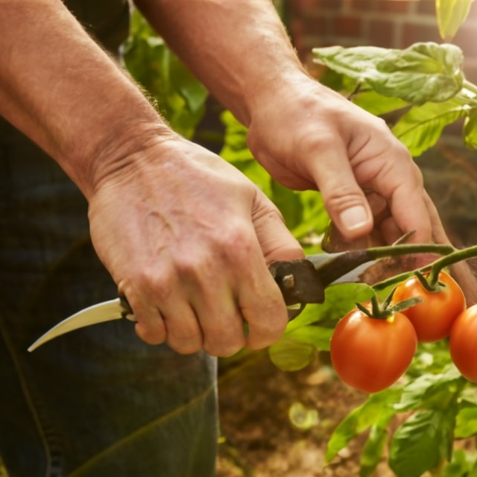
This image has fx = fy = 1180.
Longest side of the pruning knife near (284, 274) — how long (inches)? 7.6 in
Tell me the distance from the viewpoint to the pruning knife near (284, 274). Answer in inches. 25.4 in
